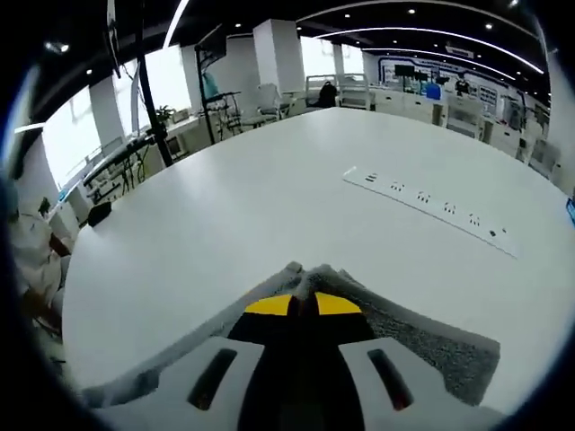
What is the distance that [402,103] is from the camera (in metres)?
1.816

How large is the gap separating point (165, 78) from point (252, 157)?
15.103 feet

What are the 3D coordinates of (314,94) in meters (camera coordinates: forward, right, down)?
(2.375, 0.262, -1.660)

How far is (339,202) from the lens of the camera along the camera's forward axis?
0.231 meters

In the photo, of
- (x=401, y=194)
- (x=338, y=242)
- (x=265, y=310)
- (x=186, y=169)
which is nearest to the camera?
(x=265, y=310)

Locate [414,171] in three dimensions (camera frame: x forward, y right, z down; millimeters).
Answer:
(274, 200, -66)

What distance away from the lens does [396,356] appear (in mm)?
44

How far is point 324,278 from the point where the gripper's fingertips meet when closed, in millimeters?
19

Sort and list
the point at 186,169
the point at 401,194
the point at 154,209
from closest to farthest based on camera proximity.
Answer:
the point at 401,194 → the point at 154,209 → the point at 186,169

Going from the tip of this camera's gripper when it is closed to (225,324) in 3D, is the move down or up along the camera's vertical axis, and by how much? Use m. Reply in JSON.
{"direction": "down", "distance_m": 0.034}

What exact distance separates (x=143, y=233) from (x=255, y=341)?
0.283 m

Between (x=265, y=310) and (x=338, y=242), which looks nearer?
(x=265, y=310)

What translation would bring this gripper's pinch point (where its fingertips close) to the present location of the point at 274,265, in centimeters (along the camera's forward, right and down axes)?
(4.2, -3.2, -0.4)

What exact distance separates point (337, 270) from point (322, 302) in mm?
63

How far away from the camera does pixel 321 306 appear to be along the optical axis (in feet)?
0.300

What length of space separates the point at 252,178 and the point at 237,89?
187.41 inches

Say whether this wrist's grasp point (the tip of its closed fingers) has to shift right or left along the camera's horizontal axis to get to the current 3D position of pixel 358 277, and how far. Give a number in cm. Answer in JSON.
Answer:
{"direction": "right", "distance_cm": 4.0}

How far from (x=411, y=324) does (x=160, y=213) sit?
0.369m

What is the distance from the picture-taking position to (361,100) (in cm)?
216.5

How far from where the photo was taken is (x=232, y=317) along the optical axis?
126 mm

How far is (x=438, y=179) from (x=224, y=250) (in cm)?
33.3

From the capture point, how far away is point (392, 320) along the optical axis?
108mm

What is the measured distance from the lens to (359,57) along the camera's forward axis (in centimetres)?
461.7

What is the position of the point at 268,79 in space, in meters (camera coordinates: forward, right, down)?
(3.468, -0.632, -2.895)

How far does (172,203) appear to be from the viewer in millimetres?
287

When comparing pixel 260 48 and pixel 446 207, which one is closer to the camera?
pixel 446 207

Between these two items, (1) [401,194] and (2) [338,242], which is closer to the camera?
(2) [338,242]
